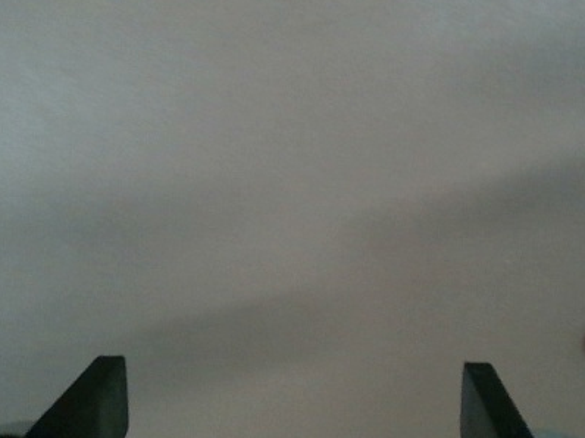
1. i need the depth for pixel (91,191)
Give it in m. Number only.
0.324
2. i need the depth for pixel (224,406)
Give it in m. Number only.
0.350
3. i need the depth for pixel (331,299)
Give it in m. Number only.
0.330
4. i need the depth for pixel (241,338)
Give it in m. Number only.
0.339
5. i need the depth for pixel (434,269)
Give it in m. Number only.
0.322
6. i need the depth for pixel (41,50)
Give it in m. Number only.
0.307
